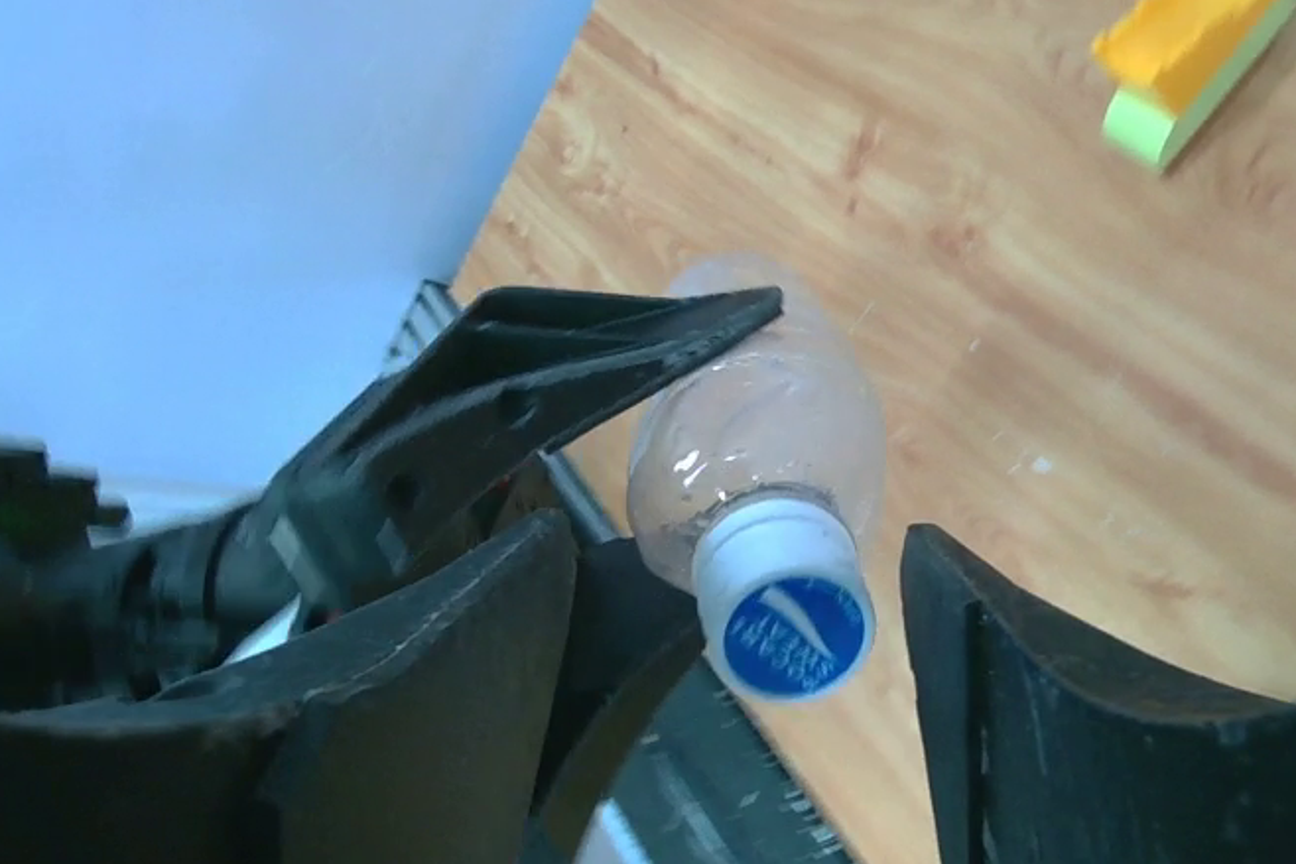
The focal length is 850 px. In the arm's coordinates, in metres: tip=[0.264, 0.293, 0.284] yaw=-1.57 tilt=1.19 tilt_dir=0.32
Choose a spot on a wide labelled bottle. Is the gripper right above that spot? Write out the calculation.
Wide labelled bottle: pixel (761, 435)
Going straight down, the gripper lands at: (733, 532)
Error right in the image ≈ -0.010 m (measured in the arm's xy plane; from this camera angle, the point appears right of the landing spot)
Error up in the image ≈ 0.022 m
Image right, in the arm's axes = (cos(yaw), sin(yaw)) = (cos(-1.57), sin(-1.57)) = (0.001, -1.000)
Image up, in the arm's axes = (-sin(yaw), cos(yaw)) = (1.000, 0.001)
Move = error right · image right + error up · image up = -0.010 · (0.001, -1.000) + 0.022 · (1.000, 0.001) = (0.022, 0.010) m
Target = tip + move = (0.264, 0.293) + (0.022, 0.010) = (0.286, 0.303) m
Length of the move = √(0.022² + 0.010²) = 0.024 m
Lined up (within 0.02 m)? 0.024 ≥ 0.02, so no
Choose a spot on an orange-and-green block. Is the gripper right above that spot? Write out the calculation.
Orange-and-green block: pixel (1184, 46)
Going straight down, the gripper lands at: (733, 532)
Error right in the image ≈ 0.047 m
Error up in the image ≈ 0.195 m
Image right, in the arm's axes = (cos(yaw), sin(yaw)) = (cos(-1.57), sin(-1.57)) = (0.001, -1.000)
Image up, in the arm's axes = (-sin(yaw), cos(yaw)) = (1.000, 0.001)
Move = error right · image right + error up · image up = 0.047 · (0.001, -1.000) + 0.195 · (1.000, 0.001) = (0.195, -0.047) m
Target = tip + move = (0.264, 0.293) + (0.195, -0.047) = (0.459, 0.246) m
Length of the move = √(0.195² + (-0.047)²) = 0.201 m
Lined up (within 0.02 m)? 0.201 ≥ 0.02, so no
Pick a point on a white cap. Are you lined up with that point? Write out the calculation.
White cap: pixel (784, 603)
Going straight down, the gripper lands at: (733, 532)
Error right in the image ≈ 0.011 m
Error up in the image ≈ -0.012 m
Image right, in the arm's axes = (cos(yaw), sin(yaw)) = (cos(-1.57), sin(-1.57)) = (0.001, -1.000)
Image up, in the arm's axes = (-sin(yaw), cos(yaw)) = (1.000, 0.001)
Move = error right · image right + error up · image up = 0.011 · (0.001, -1.000) + (-0.012) · (1.000, 0.001) = (-0.012, -0.011) m
Target = tip + move = (0.264, 0.293) + (-0.012, -0.011) = (0.252, 0.282) m
Length of the move = √((-0.012)² + (-0.011)²) = 0.016 m
Lined up (within 0.02 m)? 0.016 < 0.02, so yes
